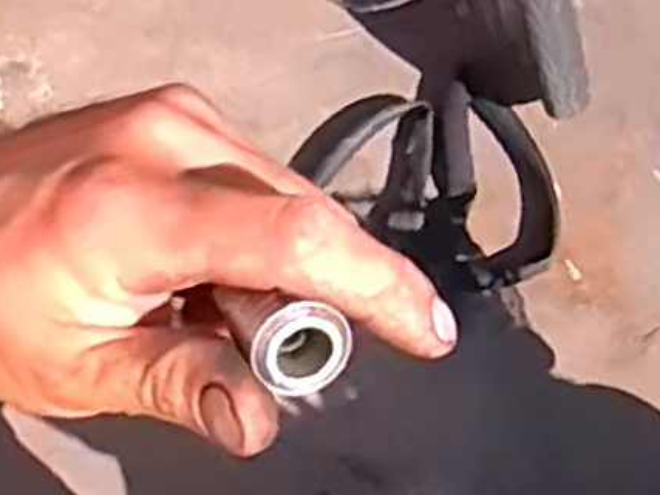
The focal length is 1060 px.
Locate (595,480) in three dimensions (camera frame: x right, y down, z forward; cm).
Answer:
(38.6, 33.8, 149.4)

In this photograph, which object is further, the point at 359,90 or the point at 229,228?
the point at 359,90

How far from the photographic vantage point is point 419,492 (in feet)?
4.964

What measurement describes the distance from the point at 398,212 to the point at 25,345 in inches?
54.54

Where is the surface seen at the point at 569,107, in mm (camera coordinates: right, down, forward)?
(328, -192, 1447)

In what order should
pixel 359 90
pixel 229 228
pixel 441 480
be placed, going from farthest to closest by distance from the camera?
pixel 359 90 → pixel 441 480 → pixel 229 228

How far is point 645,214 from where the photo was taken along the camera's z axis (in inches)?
62.94

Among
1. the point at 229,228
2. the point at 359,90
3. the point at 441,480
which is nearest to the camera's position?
the point at 229,228

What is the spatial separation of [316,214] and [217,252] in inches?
0.93

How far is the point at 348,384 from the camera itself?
1.552 metres

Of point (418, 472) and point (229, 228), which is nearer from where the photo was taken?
point (229, 228)

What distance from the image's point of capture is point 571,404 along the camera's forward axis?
60.89 inches

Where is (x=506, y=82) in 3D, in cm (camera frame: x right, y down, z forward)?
(27.0, -25.1, 162.7)

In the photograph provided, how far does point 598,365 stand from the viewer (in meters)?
1.558

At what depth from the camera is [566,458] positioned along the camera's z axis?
4.966ft

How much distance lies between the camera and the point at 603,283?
5.229 ft

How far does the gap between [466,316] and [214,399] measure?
4.514 ft

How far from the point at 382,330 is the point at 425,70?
57.10 inches

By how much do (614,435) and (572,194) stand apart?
37.6cm

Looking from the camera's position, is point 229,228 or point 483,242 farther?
point 483,242

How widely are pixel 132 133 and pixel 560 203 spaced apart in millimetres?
1410

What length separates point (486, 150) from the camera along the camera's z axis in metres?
1.640

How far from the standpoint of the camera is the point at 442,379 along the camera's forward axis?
62.19 inches
